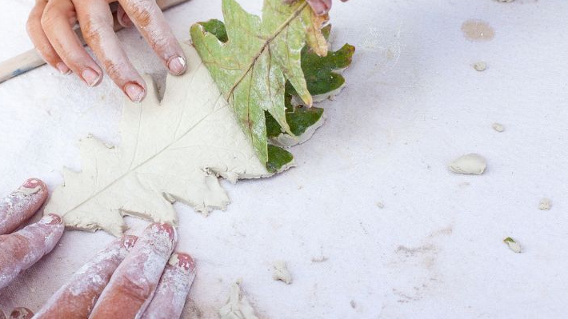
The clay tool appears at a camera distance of 64.0 centimeters.
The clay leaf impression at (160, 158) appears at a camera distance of 57.7 centimeters.
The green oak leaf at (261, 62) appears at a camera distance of 55.8 centimeters.
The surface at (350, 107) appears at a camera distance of 59.8 centimeters.
